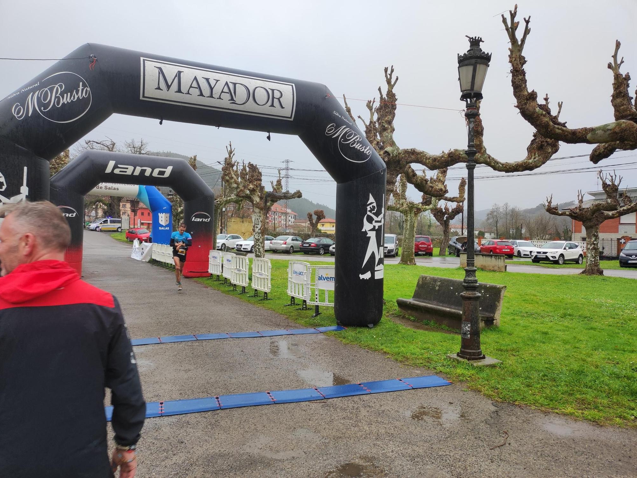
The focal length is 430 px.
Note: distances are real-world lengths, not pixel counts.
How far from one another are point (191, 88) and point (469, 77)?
4.33 metres

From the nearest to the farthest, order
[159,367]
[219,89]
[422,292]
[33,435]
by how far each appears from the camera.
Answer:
1. [33,435]
2. [159,367]
3. [219,89]
4. [422,292]

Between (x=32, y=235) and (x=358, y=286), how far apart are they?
6.71m

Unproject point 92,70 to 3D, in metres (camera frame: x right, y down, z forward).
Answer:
(-3.31, -2.47, 6.35)

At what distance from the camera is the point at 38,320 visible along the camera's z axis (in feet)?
5.50

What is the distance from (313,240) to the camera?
32.6 metres

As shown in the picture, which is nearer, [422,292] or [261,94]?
[261,94]

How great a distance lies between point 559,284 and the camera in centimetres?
1615

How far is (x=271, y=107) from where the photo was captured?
24.8 feet

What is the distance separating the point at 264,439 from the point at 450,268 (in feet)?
66.8

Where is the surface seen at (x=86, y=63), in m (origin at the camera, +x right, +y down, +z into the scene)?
(-3.37, -2.54, 6.31)

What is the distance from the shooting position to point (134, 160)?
15254 mm

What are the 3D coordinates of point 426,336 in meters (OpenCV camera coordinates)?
(1.92, 1.73, 7.74)

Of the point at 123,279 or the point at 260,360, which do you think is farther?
the point at 123,279

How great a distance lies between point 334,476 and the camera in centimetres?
326

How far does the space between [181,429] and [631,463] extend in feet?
12.6

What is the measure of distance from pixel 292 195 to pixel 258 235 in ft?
13.5

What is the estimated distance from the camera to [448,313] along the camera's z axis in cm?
841

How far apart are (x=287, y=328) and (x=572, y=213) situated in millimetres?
16640

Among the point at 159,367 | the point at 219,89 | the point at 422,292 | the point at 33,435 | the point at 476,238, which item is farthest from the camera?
the point at 476,238

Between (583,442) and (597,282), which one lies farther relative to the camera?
(597,282)

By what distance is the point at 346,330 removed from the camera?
26.8 feet

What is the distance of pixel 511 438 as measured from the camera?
3.94m
